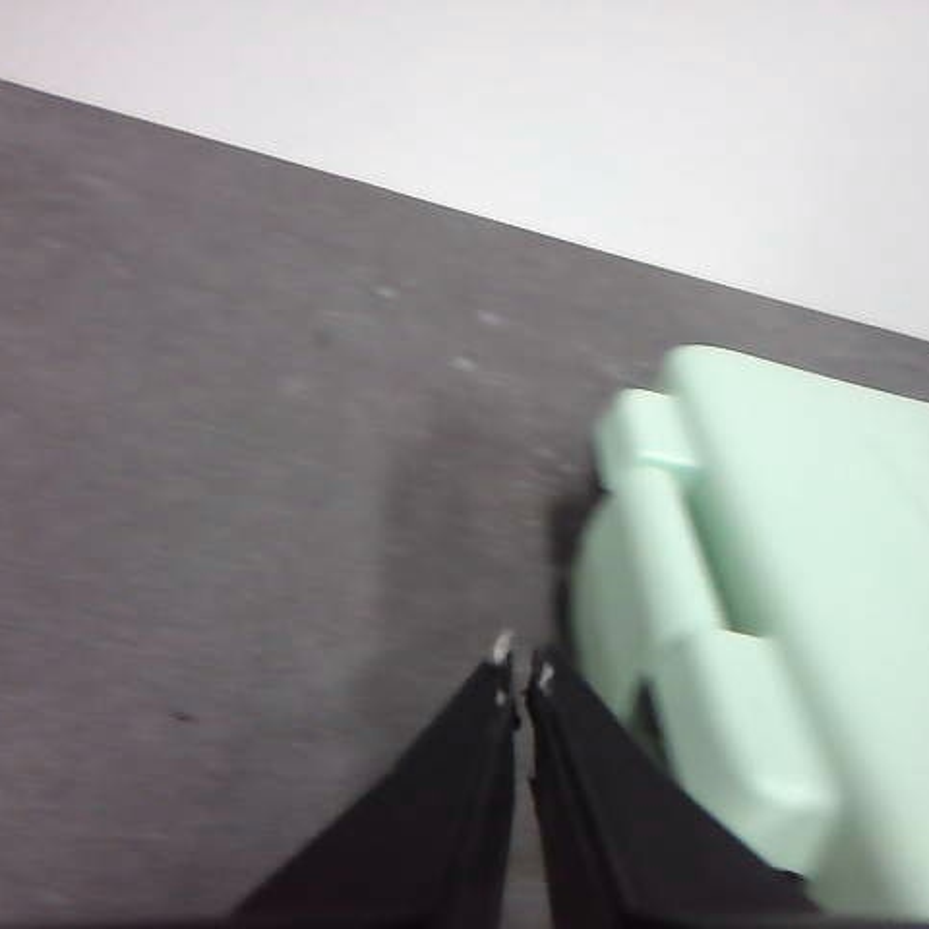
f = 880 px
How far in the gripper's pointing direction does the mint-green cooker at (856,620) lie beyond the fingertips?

Roughly 9 cm

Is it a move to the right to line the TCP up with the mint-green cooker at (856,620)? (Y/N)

Y

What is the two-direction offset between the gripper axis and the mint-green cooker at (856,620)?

Right by 8 cm, down by 4 cm

